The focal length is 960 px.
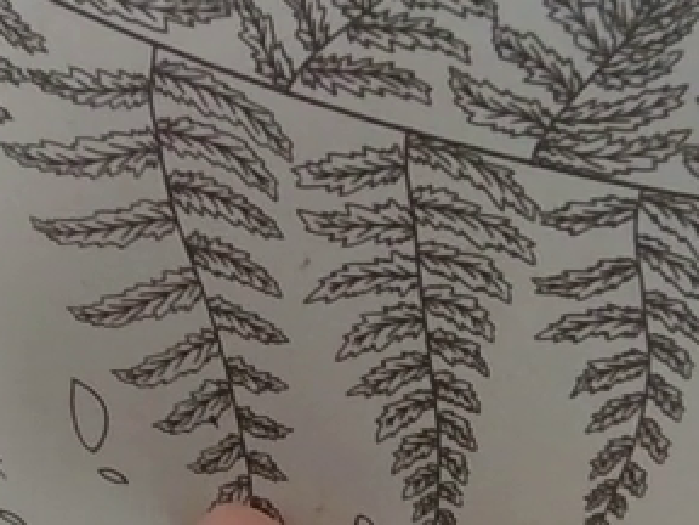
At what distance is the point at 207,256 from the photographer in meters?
0.094

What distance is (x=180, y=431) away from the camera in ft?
0.326

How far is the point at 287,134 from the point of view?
90 millimetres

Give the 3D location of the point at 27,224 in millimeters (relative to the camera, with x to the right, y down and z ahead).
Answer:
(-33, -4, 94)

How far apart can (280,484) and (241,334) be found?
0.056 feet

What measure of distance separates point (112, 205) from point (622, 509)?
59 mm

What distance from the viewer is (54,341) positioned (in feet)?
0.318

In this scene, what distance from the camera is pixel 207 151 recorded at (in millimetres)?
91

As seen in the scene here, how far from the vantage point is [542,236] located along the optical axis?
9.2cm

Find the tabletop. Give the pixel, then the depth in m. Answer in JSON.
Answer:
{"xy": [156, 35], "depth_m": 0.088}

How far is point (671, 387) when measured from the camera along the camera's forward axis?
96 millimetres

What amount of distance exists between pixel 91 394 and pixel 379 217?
1.40 inches

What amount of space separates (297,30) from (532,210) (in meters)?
0.027

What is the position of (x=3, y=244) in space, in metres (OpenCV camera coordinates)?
(-0.035, -0.002, 0.094)

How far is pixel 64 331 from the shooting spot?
97 mm
